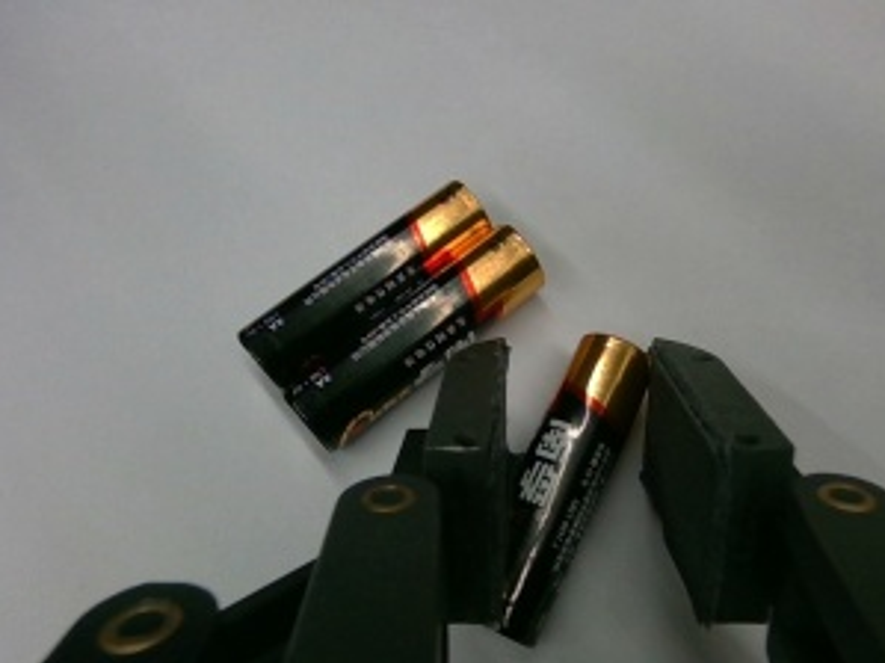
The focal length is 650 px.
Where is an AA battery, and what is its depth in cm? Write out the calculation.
Pixel: (572, 454)
Opposite edges: (500, 617), (621, 340)
Apparent span = sqrt((621 - 500)^2 + (617 - 340)^2) = 302 px
Actual span ≈ 4.8 cm
Depth = focal length * actual span / apparent span = 650 * 4.8 / 302 = 10.3 cm
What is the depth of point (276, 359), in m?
0.109
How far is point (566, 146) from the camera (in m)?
0.139
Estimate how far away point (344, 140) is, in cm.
14.3
